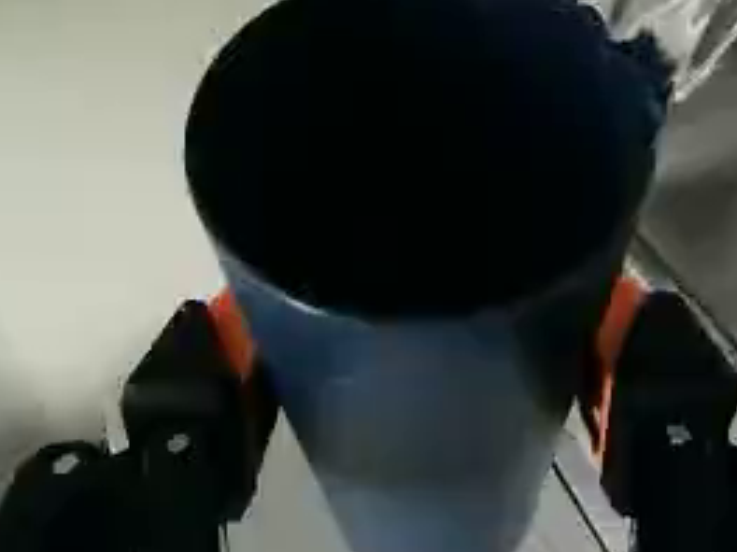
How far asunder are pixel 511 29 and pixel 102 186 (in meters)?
0.442

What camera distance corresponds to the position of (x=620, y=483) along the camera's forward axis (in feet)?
0.437

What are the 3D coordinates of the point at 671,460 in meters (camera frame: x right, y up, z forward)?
(0.054, -0.032, 0.122)

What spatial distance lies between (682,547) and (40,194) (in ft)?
1.594

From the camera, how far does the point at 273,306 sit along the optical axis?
0.315 ft

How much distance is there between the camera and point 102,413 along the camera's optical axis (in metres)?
0.693

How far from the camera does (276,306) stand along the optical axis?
9.5 cm

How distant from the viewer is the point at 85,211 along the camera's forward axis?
1.694 feet

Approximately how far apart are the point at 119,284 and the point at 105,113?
0.168 m

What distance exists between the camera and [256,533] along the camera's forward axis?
1.612 ft

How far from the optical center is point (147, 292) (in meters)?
0.598

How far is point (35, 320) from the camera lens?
1.894 ft

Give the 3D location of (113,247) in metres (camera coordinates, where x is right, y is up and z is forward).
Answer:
(-0.200, 0.025, 0.551)

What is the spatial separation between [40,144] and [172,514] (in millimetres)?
411
